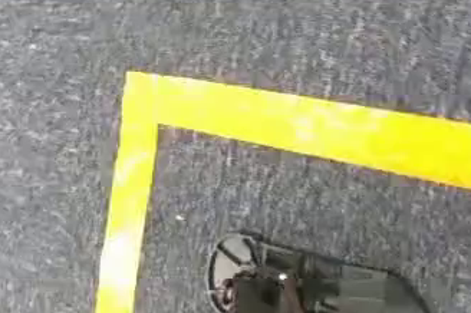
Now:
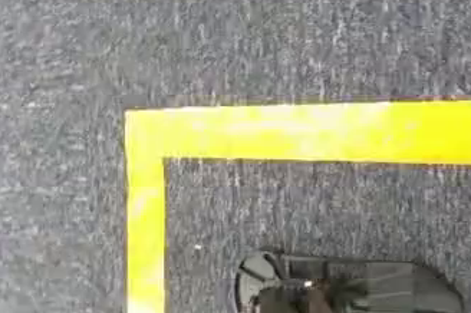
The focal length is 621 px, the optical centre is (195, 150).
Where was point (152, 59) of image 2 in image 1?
[162, 23]
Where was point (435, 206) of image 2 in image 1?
[420, 221]
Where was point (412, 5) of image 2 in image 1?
[435, 17]
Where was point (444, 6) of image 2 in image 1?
[467, 25]
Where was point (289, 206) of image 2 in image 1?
[276, 194]
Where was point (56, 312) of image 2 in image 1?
[30, 255]
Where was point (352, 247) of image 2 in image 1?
[331, 246]
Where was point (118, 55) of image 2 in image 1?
[128, 12]
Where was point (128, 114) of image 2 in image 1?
[129, 74]
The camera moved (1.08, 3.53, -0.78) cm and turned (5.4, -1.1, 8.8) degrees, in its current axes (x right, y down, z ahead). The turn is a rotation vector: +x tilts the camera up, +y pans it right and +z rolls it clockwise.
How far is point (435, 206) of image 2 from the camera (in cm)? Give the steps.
Match in image 1: (420, 221)
Lens distortion: small
Corrected for the turn = (420, 221) rotated by (-5.4, 1.1, -8.8) degrees = (449, 244)
Parallax in y = 244 - 206 = 38 px
Pixels from centre = 244 - 150 = 94 px
Depth = (focal length * move down - pixels from centre * move ahead) / parallax = (621 * 3.53 - 94 * (-0.78)) / 38 = (2192.13 - (-73.32)) / 38 = 2265.45 / 38 = 59.6 cm
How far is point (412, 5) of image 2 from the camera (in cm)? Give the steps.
Match in image 1: (435, 17)
Lens distortion: small
Corrected for the turn = (435, 17) rotated by (-5.4, 1.1, -8.8) degrees = (426, 41)
Parallax in y = 41 - 5 = 36 px
Pixels from centre = 41 - 150 = -109 px
Depth = (focal length * move down - pixels from centre * move ahead) / parallax = (621 * 3.53 - (-109) * (-0.78)) / 36 = (2192.13 - 85.02) / 36 = 2107.11 / 36 = 58.5 cm
